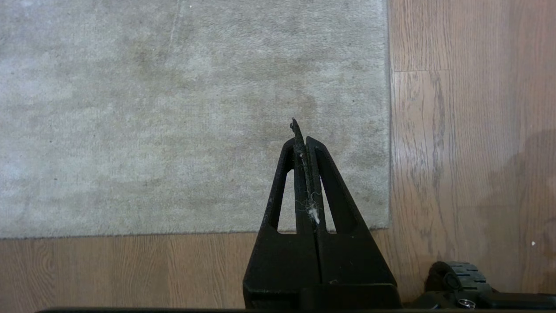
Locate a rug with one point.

x=173, y=108

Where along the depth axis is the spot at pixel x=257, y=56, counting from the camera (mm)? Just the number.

621

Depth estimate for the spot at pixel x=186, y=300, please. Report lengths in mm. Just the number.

623

